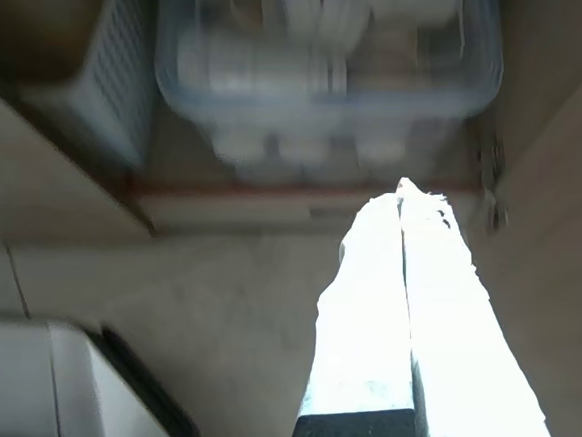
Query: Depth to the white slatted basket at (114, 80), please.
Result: About 55 centimeters.
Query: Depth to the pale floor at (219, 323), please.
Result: About 70 centimeters.
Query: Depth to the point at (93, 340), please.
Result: About 46 centimeters.
